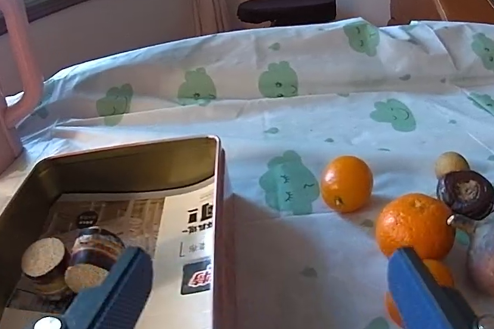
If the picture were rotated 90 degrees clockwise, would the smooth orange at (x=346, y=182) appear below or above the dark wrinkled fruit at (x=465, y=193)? Above
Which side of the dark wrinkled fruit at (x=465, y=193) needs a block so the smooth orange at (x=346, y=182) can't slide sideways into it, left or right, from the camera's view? Left
